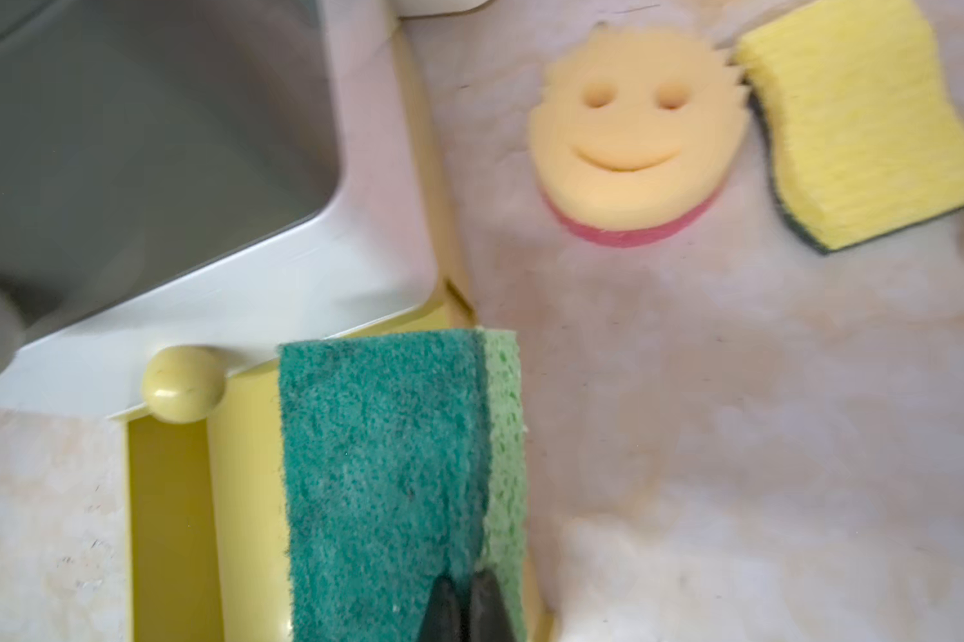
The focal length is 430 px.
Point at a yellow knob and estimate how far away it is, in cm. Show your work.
Location: (184, 375)
Edges: (183, 346), (183, 423)
Size in pixels = 423 - 346 = 77 px
Physical size ≈ 2.8 cm
Distance = focal length * physical size / size in pixels = 430 * 2.8 / 77 = 15.6 cm
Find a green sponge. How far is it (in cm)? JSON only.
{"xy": [403, 429], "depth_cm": 10.1}
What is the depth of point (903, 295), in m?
0.196
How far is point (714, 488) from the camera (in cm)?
20.1
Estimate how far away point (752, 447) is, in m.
0.200
